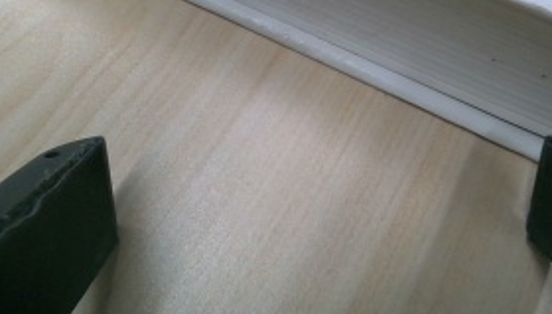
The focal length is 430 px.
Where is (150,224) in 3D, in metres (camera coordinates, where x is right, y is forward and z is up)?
(-0.028, 0.097, -0.015)

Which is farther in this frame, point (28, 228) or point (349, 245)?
point (349, 245)

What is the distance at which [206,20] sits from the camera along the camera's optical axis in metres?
0.120

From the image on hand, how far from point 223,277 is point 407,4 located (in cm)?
7.0

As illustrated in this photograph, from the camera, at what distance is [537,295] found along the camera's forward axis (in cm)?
9.1

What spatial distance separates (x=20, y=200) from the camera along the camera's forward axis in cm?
6.2

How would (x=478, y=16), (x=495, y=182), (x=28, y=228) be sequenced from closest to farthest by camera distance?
(x=28, y=228) → (x=478, y=16) → (x=495, y=182)

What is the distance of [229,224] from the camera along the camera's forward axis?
0.098 meters

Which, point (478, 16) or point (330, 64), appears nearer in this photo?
point (478, 16)

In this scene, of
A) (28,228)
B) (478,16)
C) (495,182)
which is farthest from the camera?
(495,182)

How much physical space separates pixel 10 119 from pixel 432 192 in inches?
4.15

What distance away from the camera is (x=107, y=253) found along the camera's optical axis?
0.083 meters

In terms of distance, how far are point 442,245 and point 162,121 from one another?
0.072 meters

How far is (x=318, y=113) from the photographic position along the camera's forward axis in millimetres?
109

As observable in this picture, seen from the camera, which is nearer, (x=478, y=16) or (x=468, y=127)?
(x=478, y=16)

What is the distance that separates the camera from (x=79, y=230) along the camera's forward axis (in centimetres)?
7.3

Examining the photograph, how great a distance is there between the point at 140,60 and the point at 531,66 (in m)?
0.094

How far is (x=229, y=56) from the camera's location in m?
0.115

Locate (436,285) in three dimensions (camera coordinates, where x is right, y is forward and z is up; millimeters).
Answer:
(35, 94, -27)

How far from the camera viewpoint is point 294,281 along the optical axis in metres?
0.093

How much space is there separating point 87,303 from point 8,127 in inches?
2.03

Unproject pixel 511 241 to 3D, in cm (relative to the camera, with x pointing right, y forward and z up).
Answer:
(5.2, 9.5, -1.8)

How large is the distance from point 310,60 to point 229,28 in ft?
0.082
